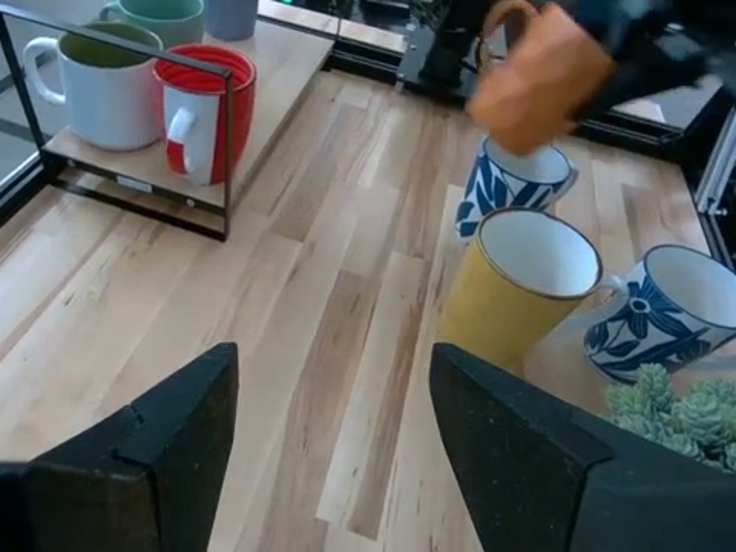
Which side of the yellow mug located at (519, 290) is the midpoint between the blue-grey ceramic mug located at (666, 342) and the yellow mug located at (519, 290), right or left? Right.
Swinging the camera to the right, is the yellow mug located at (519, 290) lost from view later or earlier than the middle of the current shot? Later.
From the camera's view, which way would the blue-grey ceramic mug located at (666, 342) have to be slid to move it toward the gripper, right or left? Left.
